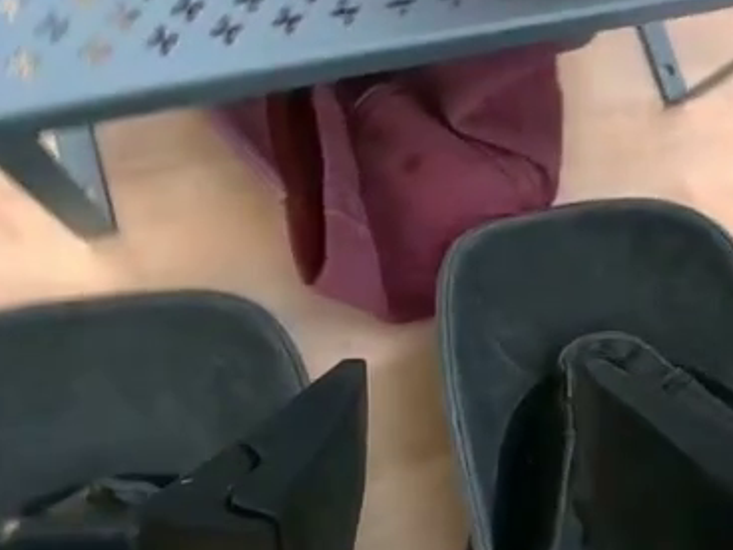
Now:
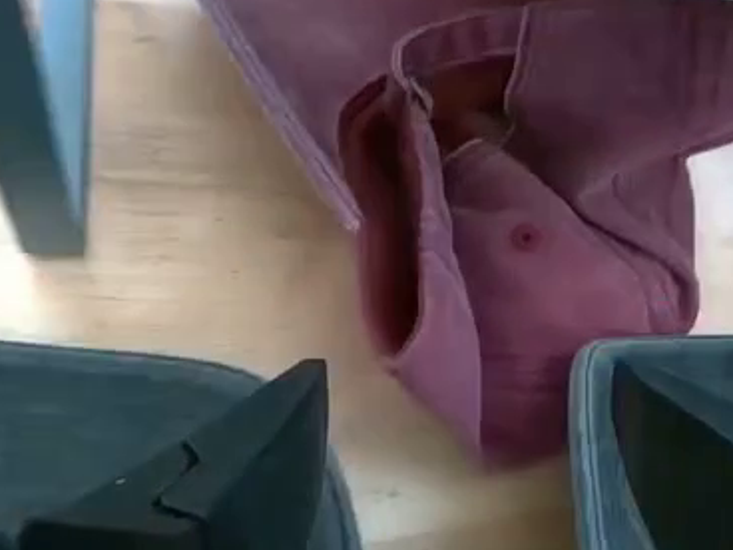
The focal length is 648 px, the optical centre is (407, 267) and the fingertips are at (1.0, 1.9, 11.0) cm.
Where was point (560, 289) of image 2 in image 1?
[441, 196]
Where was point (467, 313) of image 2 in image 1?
[366, 238]
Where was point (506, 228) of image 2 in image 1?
[397, 157]
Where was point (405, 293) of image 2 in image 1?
[317, 239]
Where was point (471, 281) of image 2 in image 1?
[373, 203]
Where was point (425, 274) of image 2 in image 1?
[328, 226]
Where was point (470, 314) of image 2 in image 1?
[370, 237]
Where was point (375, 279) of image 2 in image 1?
[298, 230]
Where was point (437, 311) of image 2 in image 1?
[340, 249]
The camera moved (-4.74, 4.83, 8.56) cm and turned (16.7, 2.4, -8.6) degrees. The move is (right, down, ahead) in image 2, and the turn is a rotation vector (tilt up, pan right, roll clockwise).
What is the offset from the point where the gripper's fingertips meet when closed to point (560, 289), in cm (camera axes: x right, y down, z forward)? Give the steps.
Same point in image 1: (441, 196)
Lens distortion: small
Without the rotation = (441, 196) rotated by (-16.7, -2.4, 8.6) degrees = (410, 390)
Shift in x = 410 − 560 = -150 px
Pixels from centre = 410 − 407 = 3 px
Depth = (focal length × move right − pixels from centre × move ahead) / shift = (648 × (-4.74) − 3 × 8.56) / (-150) = (-3071.52 − 25.68) / (-150) = -3097.2 / (-150) = 20.6 cm
Right of the camera = (x − centre x) × depth / focal length = (560 − 407) × 20.6 / 648 = 4.9 cm
Down from the camera = (y − centre y) × depth / focal length = (289 − 267) × 20.6 / 648 = 0.7 cm
Offset = (right, down, depth) − fingertips = (4.9, 0.7, 20.6) − (1.0, 1.9, 11.0) = (3.9, -1.2, 9.6) cm
Would the fingertips close on that exact spot? no
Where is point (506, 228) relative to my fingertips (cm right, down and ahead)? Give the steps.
Same point in image 1: (397, 157)
Lens distortion: small
Without the rotation = (397, 157) rotated by (-16.7, -2.4, 8.6) degrees = (372, 344)
Shift in x = 372 − 506 = -134 px
Pixels from centre = 372 − 407 = -35 px
Depth = (focal length × move right − pixels from centre × move ahead) / shift = (648 × (-4.74) − (-35) × 8.56) / (-134) = (-3071.52 − (-299.6)) / (-134) = -2771.92 / (-134) = 20.7 cm
Right of the camera = (x − centre x) × depth / focal length = (506 − 407) × 20.7 / 648 = 3.2 cm
Down from the camera = (y − centre y) × depth / focal length = (228 − 267) × 20.7 / 648 = -1.2 cm
Offset = (right, down, depth) − fingertips = (3.2, -1.2, 20.7) − (1.0, 1.9, 11.0) = (2.2, -3.1, 9.7) cm
Would the fingertips close on that exact spot? no
